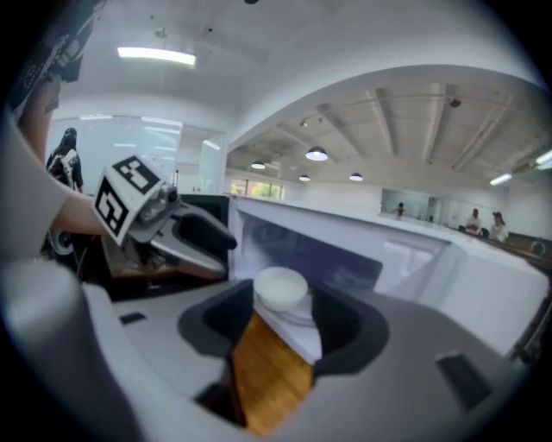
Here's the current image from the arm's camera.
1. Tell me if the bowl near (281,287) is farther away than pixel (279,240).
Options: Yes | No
No
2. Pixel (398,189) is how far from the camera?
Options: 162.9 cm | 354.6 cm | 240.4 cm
354.6 cm
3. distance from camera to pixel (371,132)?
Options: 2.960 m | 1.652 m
2.960 m
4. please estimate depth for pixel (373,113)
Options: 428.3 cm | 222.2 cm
222.2 cm
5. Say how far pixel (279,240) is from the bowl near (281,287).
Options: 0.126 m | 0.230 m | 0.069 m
0.230 m
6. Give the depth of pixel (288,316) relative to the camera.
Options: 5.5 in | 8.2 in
8.2 in
